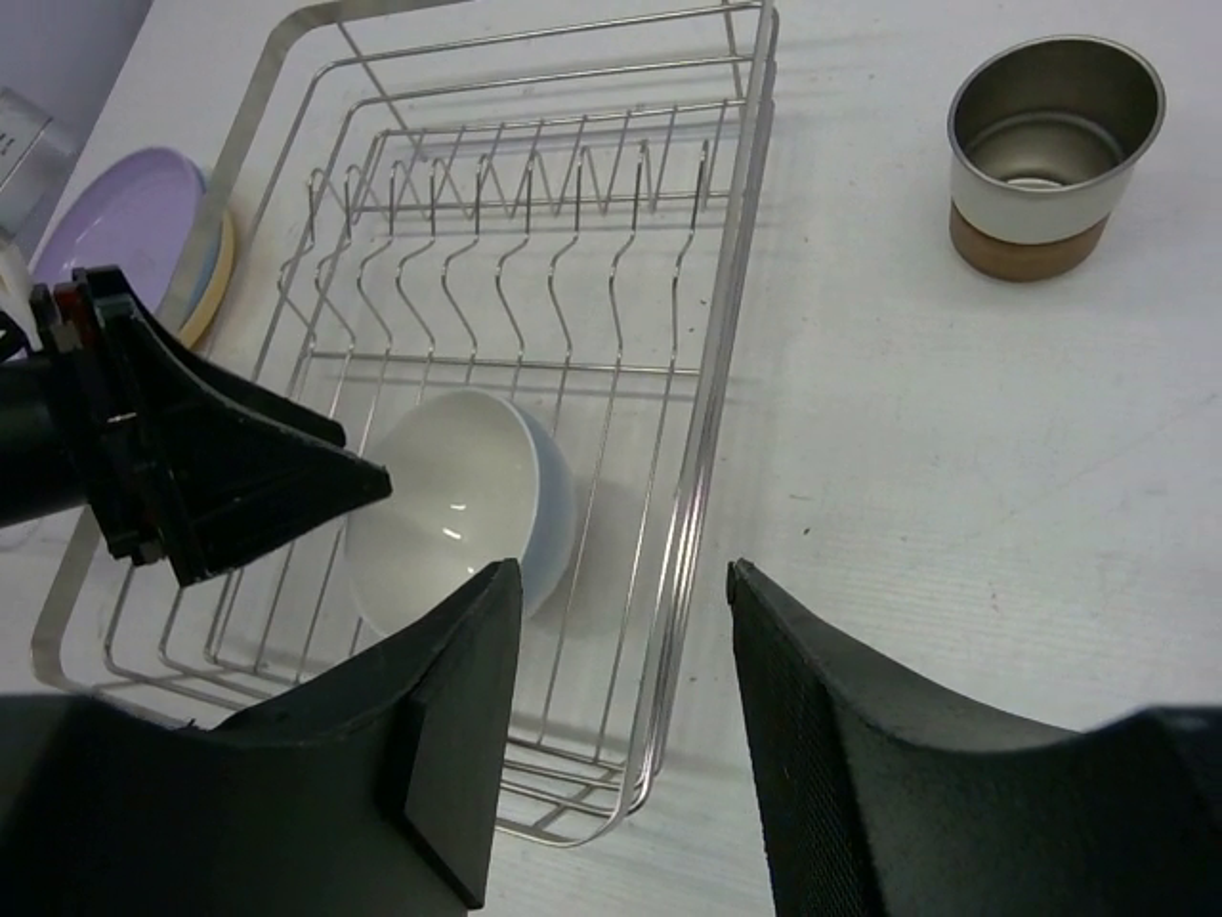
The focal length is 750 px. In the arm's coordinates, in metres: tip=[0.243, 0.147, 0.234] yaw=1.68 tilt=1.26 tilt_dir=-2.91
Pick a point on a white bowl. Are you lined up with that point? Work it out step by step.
White bowl: at (482, 478)
Going straight down, the gripper lands at: (788, 670)
Error right in the picture: about -0.131 m
Error up in the picture: about 0.089 m
Picture right, in the arm's axes = (cos(yaw), sin(yaw)) = (cos(1.68), sin(1.68)) = (-0.109, 0.994)
Picture up, in the arm's axes = (-sin(yaw), cos(yaw)) = (-0.994, -0.109)
Move = error right * picture right + error up * picture up = -0.131 * (-0.109, 0.994) + 0.089 * (-0.994, -0.109) = (-0.074, -0.140) m
New position = tip + move = (0.243, 0.147) + (-0.074, -0.140) = (0.169, 0.007) m
Length of the move = sqrt((-0.074)^2 + (-0.140)^2) = 0.158 m
Lined up (within 0.02 m)? 0.158 >= 0.02, so no
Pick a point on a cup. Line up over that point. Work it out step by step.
Cup: at (1054, 123)
Going straight down, the gripper lands at: (788, 670)
Error right in the picture: about 0.145 m
Error up in the picture: about 0.233 m
Picture right, in the arm's axes = (cos(yaw), sin(yaw)) = (cos(1.68), sin(1.68)) = (-0.109, 0.994)
Picture up, in the arm's axes = (-sin(yaw), cos(yaw)) = (-0.994, -0.109)
Move = error right * picture right + error up * picture up = 0.145 * (-0.109, 0.994) + 0.233 * (-0.994, -0.109) = (-0.247, 0.119) m
New position = tip + move = (0.243, 0.147) + (-0.247, 0.119) = (-0.004, 0.266) m
Length of the move = sqrt((-0.247)^2 + 0.119^2) = 0.274 m
Lined up before the move (within 0.02 m)? 0.274 >= 0.02, so no
